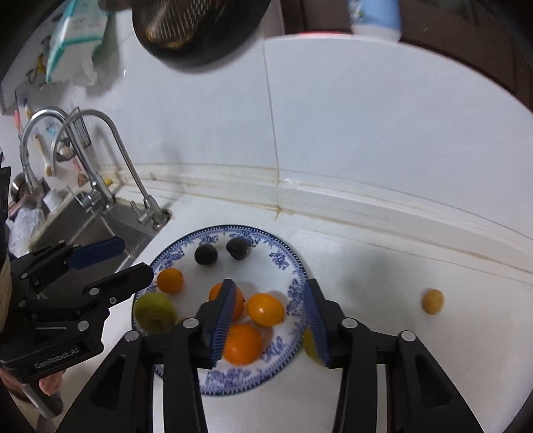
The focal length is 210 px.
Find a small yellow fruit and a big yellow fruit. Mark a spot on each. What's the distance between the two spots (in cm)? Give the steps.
Small yellow fruit: pixel (433, 299), depth ≈ 16.0 cm
Big yellow fruit: pixel (265, 310), depth ≈ 18.0 cm
Gap across the image ≈ 18.2 cm
Depth gap = 18.0 - 16.0 = 2.0 cm
Distance = sqrt(gap across the image^2 + depth gap^2) = sqrt(18.2^2 + 2.0^2) = 18.3 cm
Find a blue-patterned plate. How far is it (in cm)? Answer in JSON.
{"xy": [272, 269], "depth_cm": 23.5}
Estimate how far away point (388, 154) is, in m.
0.20
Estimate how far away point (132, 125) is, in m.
0.33
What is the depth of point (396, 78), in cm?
13.4
